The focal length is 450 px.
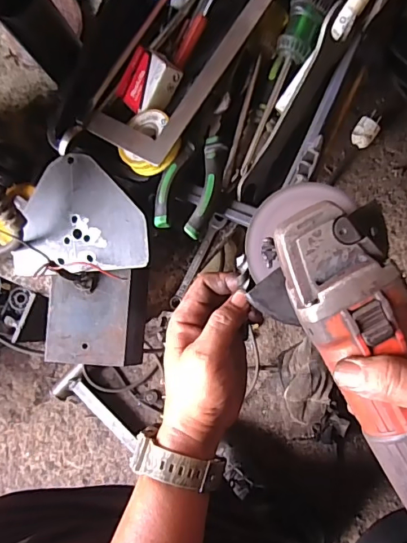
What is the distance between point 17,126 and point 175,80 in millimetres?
224

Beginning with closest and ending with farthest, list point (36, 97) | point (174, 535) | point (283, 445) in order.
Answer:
point (174, 535) → point (36, 97) → point (283, 445)

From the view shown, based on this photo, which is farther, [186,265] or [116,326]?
[186,265]

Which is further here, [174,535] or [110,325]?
[110,325]

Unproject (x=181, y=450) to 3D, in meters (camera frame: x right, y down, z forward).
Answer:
(-0.016, 0.139, 0.342)

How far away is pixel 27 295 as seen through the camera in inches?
20.36

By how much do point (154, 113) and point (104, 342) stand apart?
0.212m

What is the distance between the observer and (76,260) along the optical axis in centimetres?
43.2

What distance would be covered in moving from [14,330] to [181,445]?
26.1 cm

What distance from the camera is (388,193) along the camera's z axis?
0.734 m

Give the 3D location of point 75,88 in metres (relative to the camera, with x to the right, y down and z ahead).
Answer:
(-0.118, -0.170, 0.455)

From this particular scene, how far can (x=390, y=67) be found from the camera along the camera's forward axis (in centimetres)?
75.3

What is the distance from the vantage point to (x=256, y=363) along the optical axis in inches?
28.71

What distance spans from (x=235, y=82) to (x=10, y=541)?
411mm

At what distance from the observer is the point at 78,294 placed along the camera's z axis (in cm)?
44.5

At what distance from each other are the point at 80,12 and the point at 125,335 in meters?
0.360

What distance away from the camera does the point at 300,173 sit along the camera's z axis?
358mm

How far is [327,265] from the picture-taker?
0.869 feet

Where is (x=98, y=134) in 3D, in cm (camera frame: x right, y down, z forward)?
(-9.2, -12.1, 42.7)

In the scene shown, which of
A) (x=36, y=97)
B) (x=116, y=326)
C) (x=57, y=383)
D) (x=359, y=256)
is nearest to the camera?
(x=359, y=256)

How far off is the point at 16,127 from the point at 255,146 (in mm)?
297

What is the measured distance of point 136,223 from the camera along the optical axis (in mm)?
408
